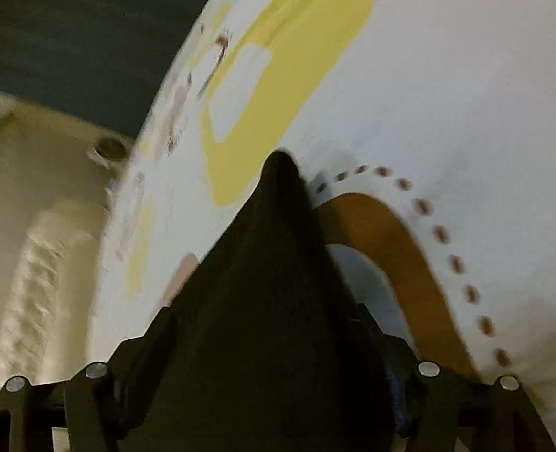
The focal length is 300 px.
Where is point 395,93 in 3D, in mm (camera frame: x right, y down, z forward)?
(53, -59, 118)

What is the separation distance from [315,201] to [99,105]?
11.133 ft

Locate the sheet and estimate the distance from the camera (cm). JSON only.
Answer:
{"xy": [507, 113], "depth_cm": 7.5}

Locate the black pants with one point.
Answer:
(263, 309)

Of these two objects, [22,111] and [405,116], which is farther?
[22,111]

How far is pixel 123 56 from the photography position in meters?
2.330

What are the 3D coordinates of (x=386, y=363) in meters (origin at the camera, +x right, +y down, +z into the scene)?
(0.032, 0.039, 0.076)

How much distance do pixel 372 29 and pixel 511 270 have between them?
0.142 meters

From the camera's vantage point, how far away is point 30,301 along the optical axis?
1302mm

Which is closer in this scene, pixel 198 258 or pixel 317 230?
pixel 317 230

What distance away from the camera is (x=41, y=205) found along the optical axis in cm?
200.6

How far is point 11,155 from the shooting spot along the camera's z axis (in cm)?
210.6

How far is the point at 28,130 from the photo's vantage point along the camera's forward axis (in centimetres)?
246.2

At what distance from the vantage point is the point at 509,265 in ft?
0.224

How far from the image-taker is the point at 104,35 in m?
2.101

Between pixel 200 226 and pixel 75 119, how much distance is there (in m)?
3.447

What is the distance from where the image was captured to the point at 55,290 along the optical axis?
1420 millimetres

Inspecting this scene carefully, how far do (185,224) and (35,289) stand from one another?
1.787m
